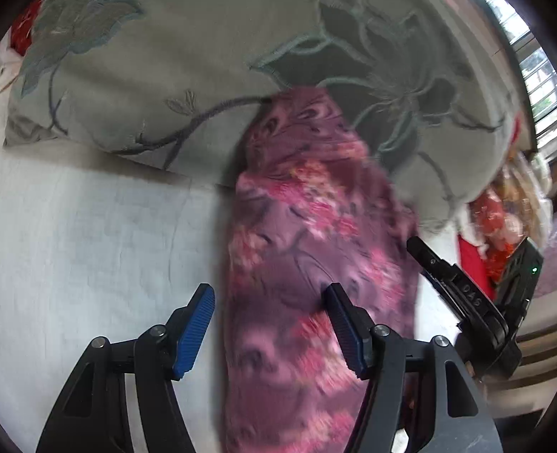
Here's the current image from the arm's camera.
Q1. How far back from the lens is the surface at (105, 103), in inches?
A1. 4.3 inches

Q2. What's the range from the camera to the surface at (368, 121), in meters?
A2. 0.164 meters

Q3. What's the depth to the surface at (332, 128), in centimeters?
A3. 14.0 centimeters

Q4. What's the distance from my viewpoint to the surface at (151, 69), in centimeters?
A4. 10.6 centimeters

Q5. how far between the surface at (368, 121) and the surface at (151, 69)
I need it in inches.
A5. 7.0 inches

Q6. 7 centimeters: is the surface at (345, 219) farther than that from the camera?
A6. Yes

